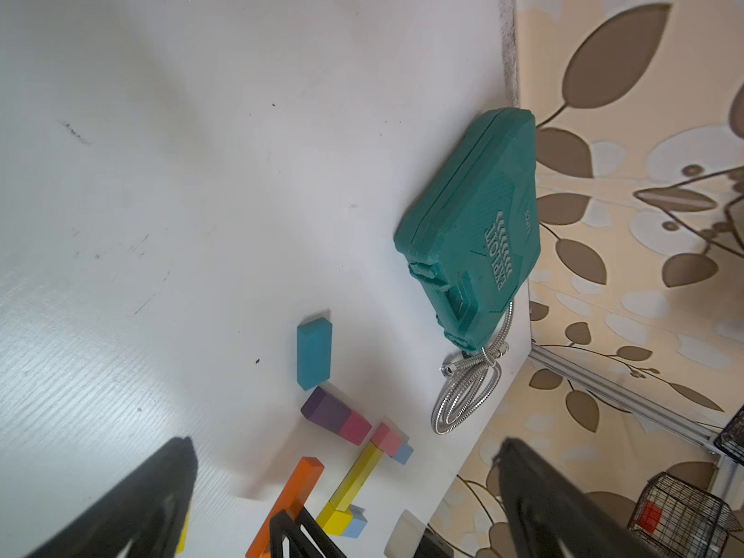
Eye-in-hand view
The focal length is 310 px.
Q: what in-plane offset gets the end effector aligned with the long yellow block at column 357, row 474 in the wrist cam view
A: Centering the claw on the long yellow block at column 357, row 474 means moving it 1.4 cm to the right and 31.8 cm down.
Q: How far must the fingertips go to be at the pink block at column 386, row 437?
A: The separation between the fingertips and the pink block at column 386, row 437 measures 37.2 cm.
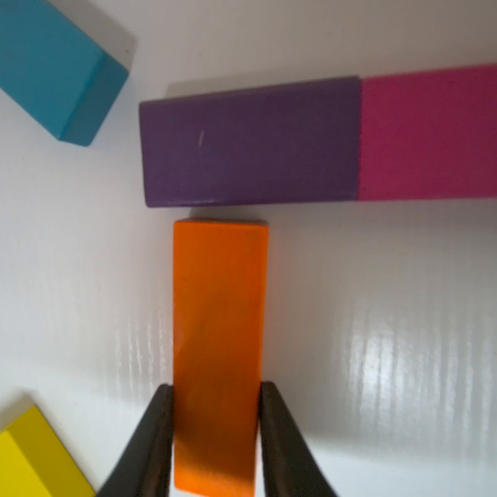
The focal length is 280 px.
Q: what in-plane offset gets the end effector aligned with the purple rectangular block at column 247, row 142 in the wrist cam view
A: Centering the claw on the purple rectangular block at column 247, row 142 means moving it 1.0 cm to the right and 7.7 cm up.
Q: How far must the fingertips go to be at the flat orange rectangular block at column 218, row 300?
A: The separation between the fingertips and the flat orange rectangular block at column 218, row 300 measures 3.8 cm.
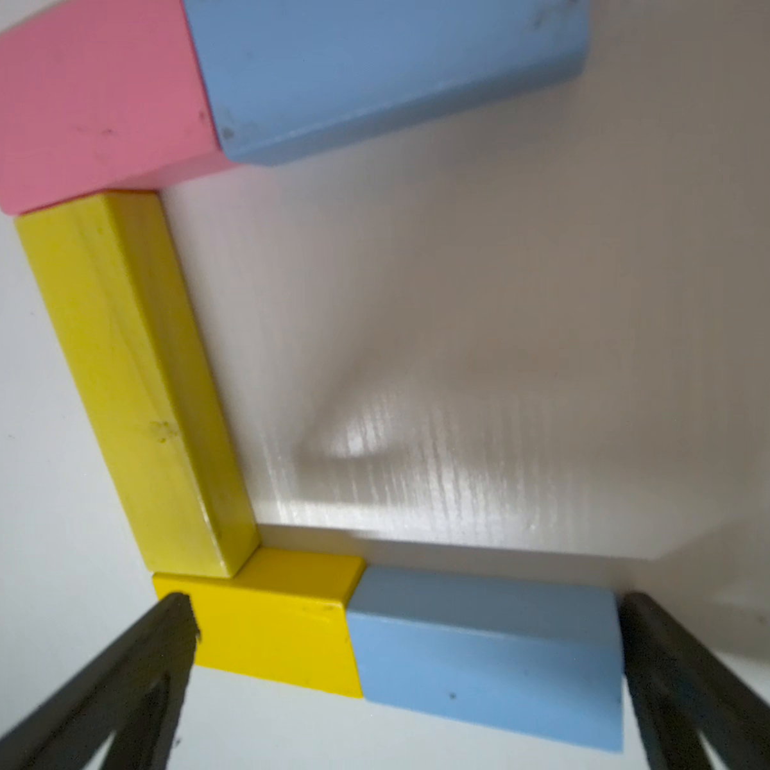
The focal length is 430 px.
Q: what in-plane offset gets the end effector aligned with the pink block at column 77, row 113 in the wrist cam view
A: Centering the claw on the pink block at column 77, row 113 means moving it 6.1 cm to the left and 9.4 cm up.
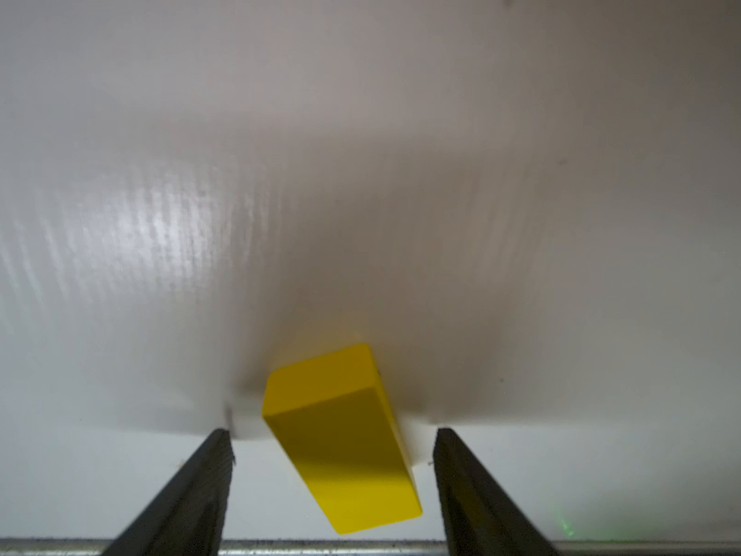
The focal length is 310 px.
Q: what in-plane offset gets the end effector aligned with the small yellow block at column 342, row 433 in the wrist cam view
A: Centering the claw on the small yellow block at column 342, row 433 means moving it 0.4 cm to the right and 1.6 cm up.
